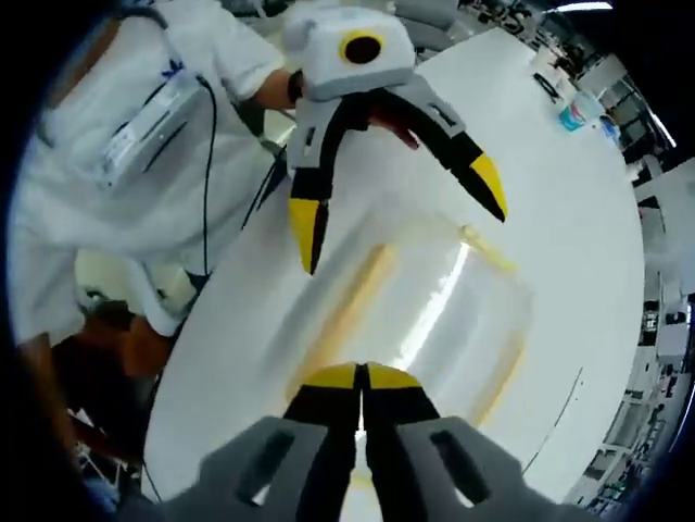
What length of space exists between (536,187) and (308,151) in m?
0.353

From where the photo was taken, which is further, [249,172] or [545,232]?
[249,172]

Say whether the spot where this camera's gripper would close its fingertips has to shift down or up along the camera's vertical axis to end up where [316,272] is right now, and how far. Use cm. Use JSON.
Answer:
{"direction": "up", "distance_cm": 4.8}

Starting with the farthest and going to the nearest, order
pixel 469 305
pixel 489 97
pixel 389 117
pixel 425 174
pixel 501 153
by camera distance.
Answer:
pixel 489 97 > pixel 501 153 > pixel 425 174 > pixel 469 305 > pixel 389 117

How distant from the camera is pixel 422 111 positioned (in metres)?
0.134

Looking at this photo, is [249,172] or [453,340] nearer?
[453,340]

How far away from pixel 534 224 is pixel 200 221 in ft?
1.815

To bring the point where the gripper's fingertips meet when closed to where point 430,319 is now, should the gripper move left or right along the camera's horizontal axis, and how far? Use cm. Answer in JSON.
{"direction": "right", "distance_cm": 5.9}

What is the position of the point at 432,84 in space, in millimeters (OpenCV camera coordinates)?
(126, -311, 288)

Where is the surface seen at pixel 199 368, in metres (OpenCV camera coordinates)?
(-0.166, 0.107, 0.176)

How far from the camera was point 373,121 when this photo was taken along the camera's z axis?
0.605 feet

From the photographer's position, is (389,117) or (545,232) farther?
(545,232)

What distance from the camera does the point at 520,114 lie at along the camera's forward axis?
0.316 meters

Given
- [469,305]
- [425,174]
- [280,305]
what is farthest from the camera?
[425,174]

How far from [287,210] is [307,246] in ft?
0.315

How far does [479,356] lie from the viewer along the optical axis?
8.44 inches

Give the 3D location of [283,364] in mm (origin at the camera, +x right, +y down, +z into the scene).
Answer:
(-70, 93, 191)

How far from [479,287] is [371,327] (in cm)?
12.7

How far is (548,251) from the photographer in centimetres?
25.4

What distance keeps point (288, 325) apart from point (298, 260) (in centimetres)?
6.1

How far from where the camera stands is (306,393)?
0.077 meters

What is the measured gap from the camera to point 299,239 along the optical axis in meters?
0.140

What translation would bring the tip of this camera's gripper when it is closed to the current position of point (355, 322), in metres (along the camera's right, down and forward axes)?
(-0.015, -0.002, 0.078)

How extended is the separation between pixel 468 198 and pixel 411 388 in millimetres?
238

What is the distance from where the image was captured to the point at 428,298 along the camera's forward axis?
21.8cm

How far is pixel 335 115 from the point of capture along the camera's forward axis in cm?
13.8

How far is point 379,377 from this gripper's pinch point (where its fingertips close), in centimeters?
3.7
